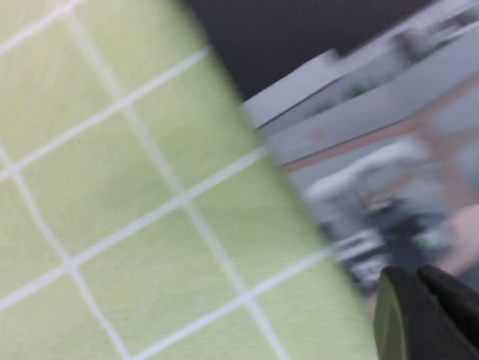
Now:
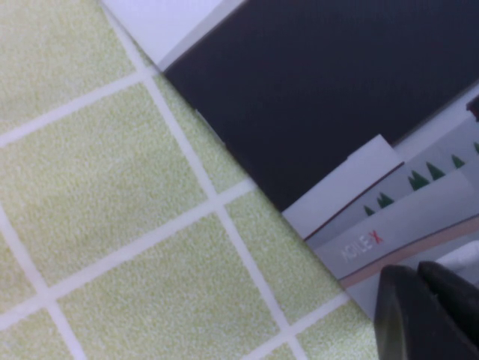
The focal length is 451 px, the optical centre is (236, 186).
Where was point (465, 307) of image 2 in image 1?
on the gripper
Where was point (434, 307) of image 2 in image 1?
on the gripper
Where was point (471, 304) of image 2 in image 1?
on the gripper
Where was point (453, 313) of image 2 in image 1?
on the gripper
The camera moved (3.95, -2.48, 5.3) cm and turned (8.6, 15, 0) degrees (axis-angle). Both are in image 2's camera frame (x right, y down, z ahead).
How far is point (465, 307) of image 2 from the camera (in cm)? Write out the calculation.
Match in image 1: it moves with the camera, so can't triangulate
Estimated depth: about 9.0 cm
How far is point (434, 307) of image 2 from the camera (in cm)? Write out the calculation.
Match in image 1: it moves with the camera, so can't triangulate
Estimated depth: about 8.9 cm
